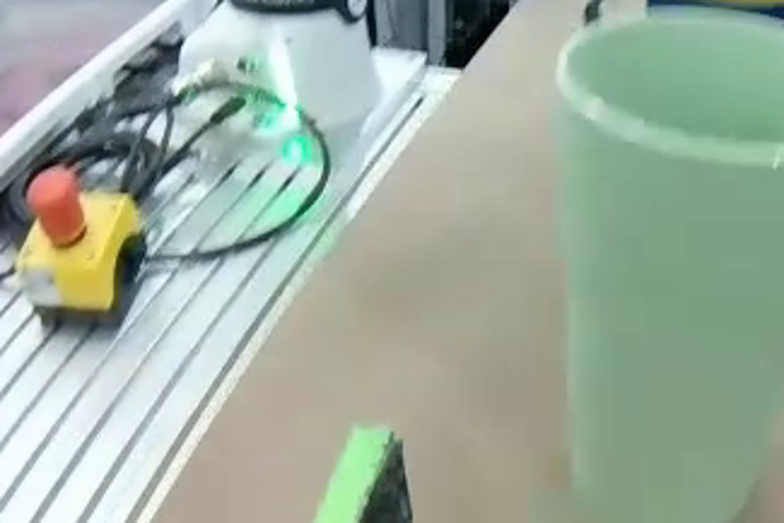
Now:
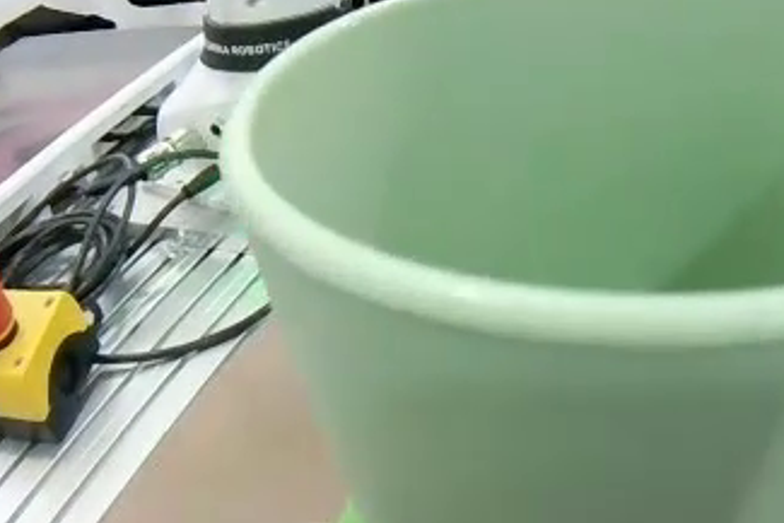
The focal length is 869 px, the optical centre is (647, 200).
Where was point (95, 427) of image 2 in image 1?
[148, 316]
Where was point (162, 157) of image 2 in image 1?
[190, 88]
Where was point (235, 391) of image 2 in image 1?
[346, 259]
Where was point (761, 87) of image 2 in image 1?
[771, 70]
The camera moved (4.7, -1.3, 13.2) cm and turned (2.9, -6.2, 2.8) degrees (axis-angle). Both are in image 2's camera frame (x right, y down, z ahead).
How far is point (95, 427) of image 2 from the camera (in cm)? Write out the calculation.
Match in image 1: (148, 316)
Lens distortion: too large to triangulate
Depth ≈ 43.8 cm
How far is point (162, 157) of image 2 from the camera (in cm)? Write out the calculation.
Match in image 1: (190, 88)
Lens distortion: too large to triangulate
Depth ≈ 59.0 cm
